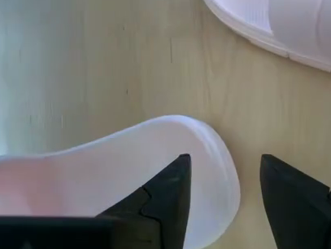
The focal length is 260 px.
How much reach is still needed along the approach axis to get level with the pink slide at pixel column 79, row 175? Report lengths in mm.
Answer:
57
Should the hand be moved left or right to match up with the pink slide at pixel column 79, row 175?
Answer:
left
